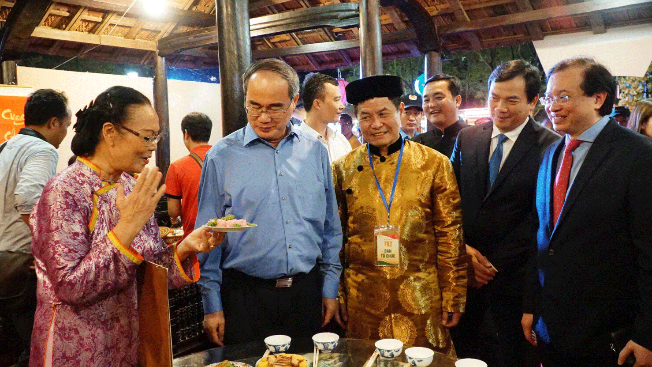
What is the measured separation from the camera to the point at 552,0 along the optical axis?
7146mm

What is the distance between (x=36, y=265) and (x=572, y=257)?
2131mm

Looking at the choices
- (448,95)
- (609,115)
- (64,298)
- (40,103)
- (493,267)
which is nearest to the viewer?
(64,298)

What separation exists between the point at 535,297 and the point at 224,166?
1701 millimetres

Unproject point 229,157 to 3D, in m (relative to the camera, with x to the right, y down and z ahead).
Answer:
(-0.50, -0.14, 2.31)

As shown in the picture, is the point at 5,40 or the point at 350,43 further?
the point at 350,43

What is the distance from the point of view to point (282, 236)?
2.26m

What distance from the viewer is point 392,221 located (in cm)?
248

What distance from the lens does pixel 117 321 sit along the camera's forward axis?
1643 mm

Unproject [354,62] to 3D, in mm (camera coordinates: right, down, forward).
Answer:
(673, -2849, 10599)

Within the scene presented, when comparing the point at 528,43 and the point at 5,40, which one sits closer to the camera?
the point at 5,40

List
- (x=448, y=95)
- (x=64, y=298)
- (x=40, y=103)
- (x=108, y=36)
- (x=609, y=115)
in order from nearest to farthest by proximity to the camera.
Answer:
1. (x=64, y=298)
2. (x=609, y=115)
3. (x=40, y=103)
4. (x=448, y=95)
5. (x=108, y=36)

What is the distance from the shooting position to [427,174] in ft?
8.26

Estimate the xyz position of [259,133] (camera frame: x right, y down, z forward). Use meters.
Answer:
(-0.35, -0.26, 2.34)

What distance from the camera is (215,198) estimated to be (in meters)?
2.29

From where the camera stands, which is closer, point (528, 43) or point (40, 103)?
point (40, 103)

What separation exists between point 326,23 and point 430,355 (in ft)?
17.6

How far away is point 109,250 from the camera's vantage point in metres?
1.48

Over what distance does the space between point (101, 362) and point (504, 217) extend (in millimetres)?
2206

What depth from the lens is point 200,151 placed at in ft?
13.1

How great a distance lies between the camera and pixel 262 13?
29.9 feet

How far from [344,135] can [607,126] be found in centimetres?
550

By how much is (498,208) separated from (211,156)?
5.57ft
